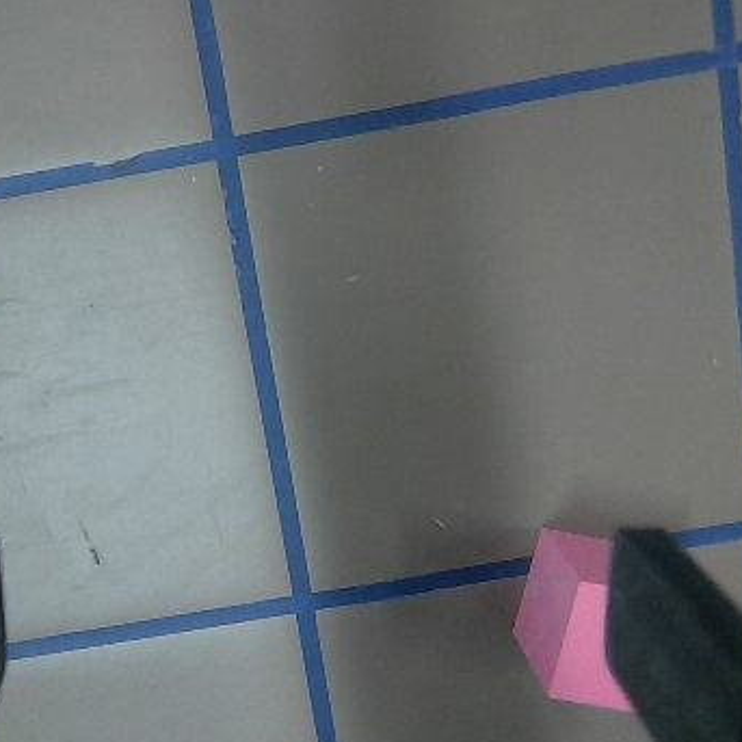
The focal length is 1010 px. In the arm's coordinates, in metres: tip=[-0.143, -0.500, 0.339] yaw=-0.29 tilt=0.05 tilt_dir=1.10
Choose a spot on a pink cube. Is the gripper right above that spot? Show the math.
Pink cube: at (563, 611)
Spot straight below the gripper: (265, 274)
Offset right in the image ~ 0.134 m
Offset up in the image ~ -0.151 m
Image right, in the arm's axes = (cos(yaw), sin(yaw)) = (cos(-0.29), sin(-0.29)) = (0.958, -0.286)
Image up, in the arm's axes = (-sin(yaw), cos(yaw)) = (0.286, 0.958)
Move = offset right * image right + offset up * image up = 0.134 * (0.958, -0.286) + (-0.151) * (0.286, 0.958) = (0.085, -0.183) m
New position = tip + move = (-0.143, -0.500) + (0.085, -0.183) = (-0.058, -0.683) m
Distance to move = sqrt(0.085**2 + (-0.183)**2) = 0.202 m
Lined up (within 0.02 m)? 0.202 >= 0.02, so no
